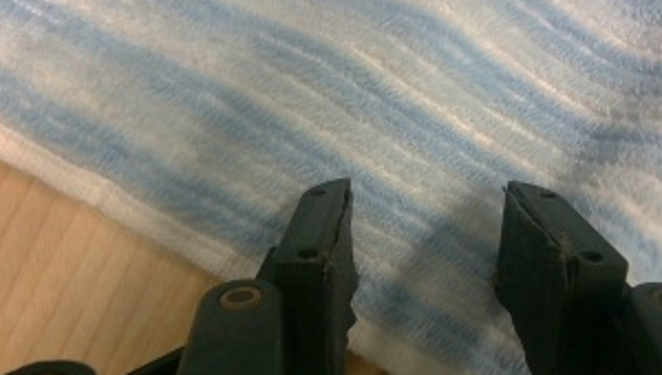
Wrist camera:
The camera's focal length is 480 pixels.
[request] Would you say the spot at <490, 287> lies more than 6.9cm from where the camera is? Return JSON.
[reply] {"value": true}
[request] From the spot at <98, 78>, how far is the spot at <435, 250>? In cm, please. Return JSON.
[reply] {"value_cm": 9.0}
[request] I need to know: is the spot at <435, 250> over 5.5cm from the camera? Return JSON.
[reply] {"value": true}
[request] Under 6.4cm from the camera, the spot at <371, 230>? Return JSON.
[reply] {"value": false}
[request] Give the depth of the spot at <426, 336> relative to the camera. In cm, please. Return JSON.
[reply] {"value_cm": 11.2}
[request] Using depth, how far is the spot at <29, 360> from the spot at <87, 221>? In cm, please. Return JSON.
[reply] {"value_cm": 3.4}
